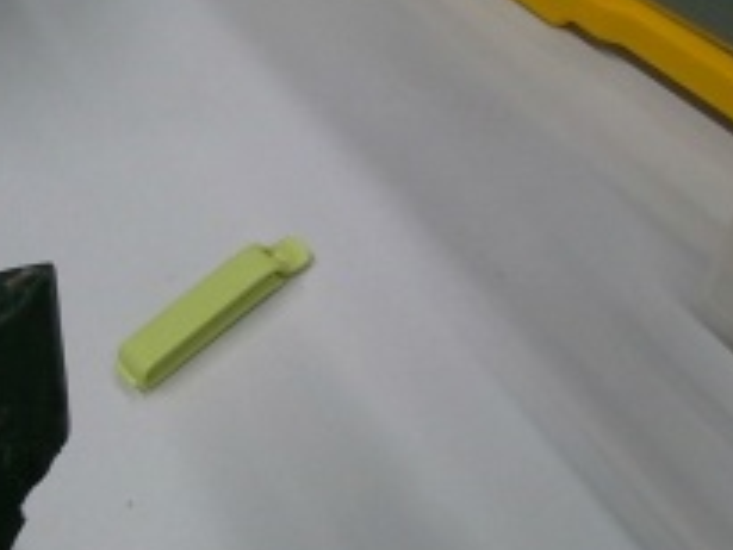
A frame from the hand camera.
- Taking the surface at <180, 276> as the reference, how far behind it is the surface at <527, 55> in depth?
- By about 56 millimetres.
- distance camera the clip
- That's 229 millimetres.
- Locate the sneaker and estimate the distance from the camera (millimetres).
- No sneaker in view, so I can't say.
